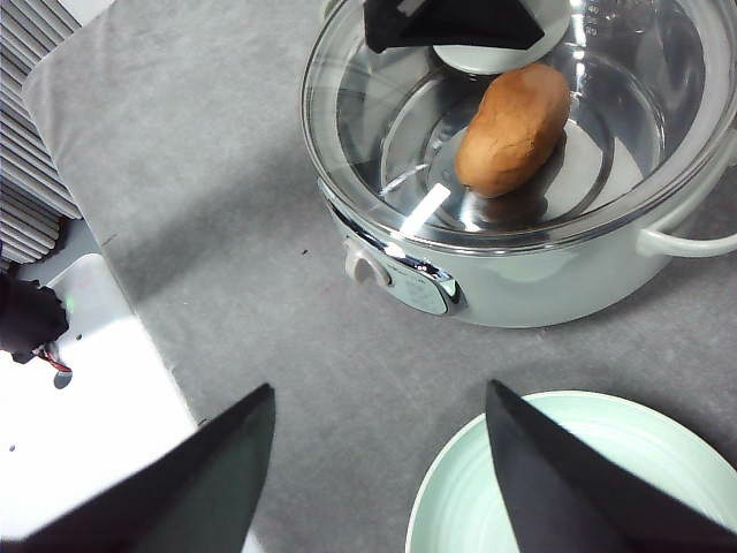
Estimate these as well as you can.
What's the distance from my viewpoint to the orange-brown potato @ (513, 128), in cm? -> 31.6 cm
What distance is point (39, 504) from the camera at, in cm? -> 42.0 cm
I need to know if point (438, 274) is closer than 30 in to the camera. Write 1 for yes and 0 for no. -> 1
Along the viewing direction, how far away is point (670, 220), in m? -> 0.252 m
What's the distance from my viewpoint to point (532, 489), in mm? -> 95 mm
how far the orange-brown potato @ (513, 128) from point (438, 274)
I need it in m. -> 0.106 m
